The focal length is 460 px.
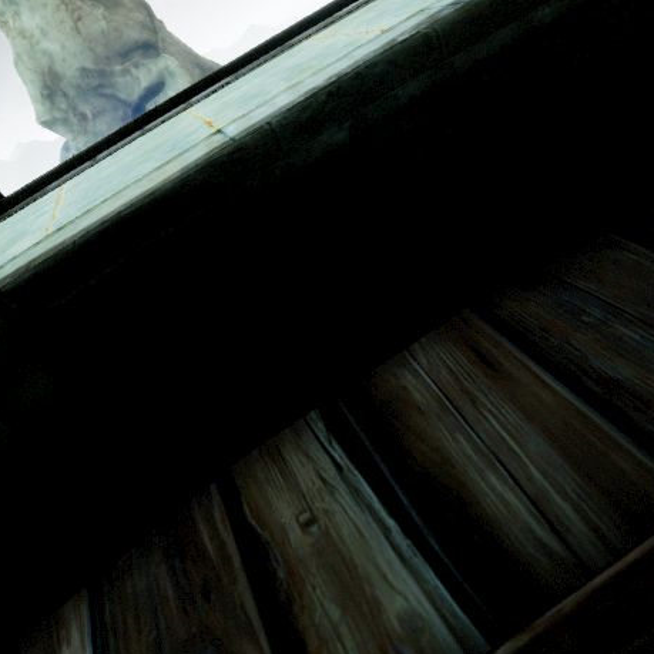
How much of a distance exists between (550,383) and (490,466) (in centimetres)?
21

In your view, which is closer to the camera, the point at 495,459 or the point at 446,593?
the point at 446,593

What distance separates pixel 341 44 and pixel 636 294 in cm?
158

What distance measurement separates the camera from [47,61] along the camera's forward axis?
34.7m

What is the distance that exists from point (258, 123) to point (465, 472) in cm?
110

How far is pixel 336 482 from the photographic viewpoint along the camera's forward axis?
95 centimetres

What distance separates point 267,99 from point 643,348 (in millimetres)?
1439

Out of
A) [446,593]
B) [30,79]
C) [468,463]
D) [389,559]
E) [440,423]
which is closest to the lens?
[446,593]

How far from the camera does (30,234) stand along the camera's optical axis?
1779 mm

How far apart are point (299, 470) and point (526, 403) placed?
48 cm

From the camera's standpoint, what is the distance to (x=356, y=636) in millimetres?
735

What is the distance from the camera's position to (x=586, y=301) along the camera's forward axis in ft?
3.34

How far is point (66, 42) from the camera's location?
34160 millimetres

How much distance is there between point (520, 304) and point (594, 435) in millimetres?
374

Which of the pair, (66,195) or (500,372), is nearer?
(500,372)

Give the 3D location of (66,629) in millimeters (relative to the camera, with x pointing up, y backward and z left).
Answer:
(-627, -973, 547)

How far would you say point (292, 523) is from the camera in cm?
93

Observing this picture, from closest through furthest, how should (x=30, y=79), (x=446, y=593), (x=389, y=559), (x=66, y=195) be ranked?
(x=446, y=593) → (x=389, y=559) → (x=66, y=195) → (x=30, y=79)

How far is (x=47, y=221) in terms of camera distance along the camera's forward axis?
1.84 m

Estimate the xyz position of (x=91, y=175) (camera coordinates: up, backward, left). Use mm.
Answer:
(883, -2521, 1366)

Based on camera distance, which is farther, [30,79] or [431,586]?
[30,79]

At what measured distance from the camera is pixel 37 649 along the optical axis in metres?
0.97

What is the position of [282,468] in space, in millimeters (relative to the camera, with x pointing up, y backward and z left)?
(-310, -1039, 101)
